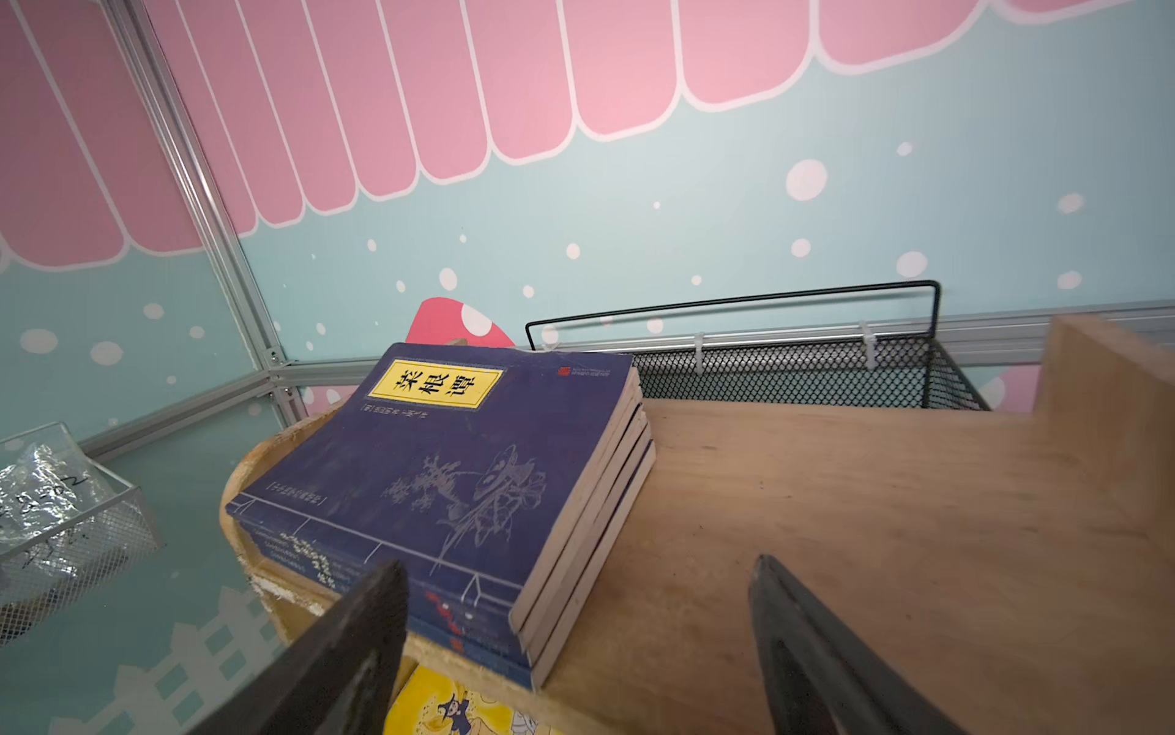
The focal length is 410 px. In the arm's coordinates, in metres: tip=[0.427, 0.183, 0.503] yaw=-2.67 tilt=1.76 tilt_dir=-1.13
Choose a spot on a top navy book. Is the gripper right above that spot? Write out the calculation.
Top navy book: pixel (442, 468)
Going straight down, the gripper lands: below the image
Error right in the image ≈ -0.066 m
Error up in the image ≈ 0.098 m
Image right, in the arm's axes = (cos(yaw), sin(yaw)) = (cos(-2.67), sin(-2.67)) = (-0.891, -0.454)
Image up, in the arm's axes = (-sin(yaw), cos(yaw)) = (0.454, -0.891)
Move = error right · image right + error up · image up = -0.066 · (-0.891, -0.454) + 0.098 · (0.454, -0.891) = (0.103, -0.057) m
New position = tip + move = (0.427, 0.183) + (0.103, -0.057) = (0.530, 0.126) m
Length of the move = √(0.103² + (-0.057)²) = 0.118 m
Lined up (within 0.02 m)? 0.118 ≥ 0.02, so no
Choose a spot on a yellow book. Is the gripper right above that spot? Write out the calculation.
Yellow book: pixel (438, 708)
Going straight down, the gripper lands: below the image
Error right in the image ≈ -0.133 m
Error up in the image ≈ 0.140 m
Image right, in the arm's axes = (cos(yaw), sin(yaw)) = (cos(-2.67), sin(-2.67)) = (-0.891, -0.454)
Image up, in the arm's axes = (-sin(yaw), cos(yaw)) = (0.454, -0.891)
Move = error right · image right + error up · image up = -0.133 · (-0.891, -0.454) + 0.140 · (0.454, -0.891) = (0.182, -0.064) m
New position = tip + move = (0.427, 0.183) + (0.182, -0.064) = (0.609, 0.119) m
Length of the move = √(0.182² + (-0.064)²) = 0.193 m
Lined up (within 0.02 m)? 0.193 ≥ 0.02, so no
